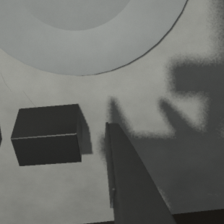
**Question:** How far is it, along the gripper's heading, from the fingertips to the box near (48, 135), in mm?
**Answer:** ~182 millimetres

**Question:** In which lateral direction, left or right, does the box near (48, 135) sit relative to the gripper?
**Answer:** Left

